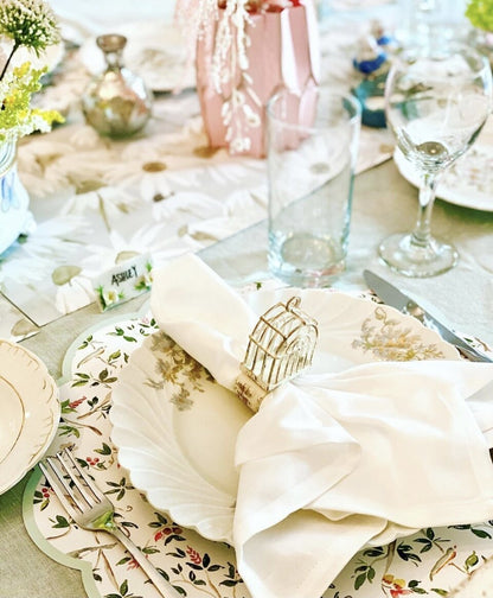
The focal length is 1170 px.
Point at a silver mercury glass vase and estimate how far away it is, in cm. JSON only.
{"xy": [116, 94], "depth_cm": 117.5}
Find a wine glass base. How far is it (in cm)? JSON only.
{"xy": [417, 256], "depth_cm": 102.9}
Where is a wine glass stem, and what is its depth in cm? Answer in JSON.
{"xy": [424, 211], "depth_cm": 102.1}
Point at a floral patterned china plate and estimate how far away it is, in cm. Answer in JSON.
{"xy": [212, 415], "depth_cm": 84.7}
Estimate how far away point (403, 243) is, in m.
1.048
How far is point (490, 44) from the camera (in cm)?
132.2
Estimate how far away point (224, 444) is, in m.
0.829
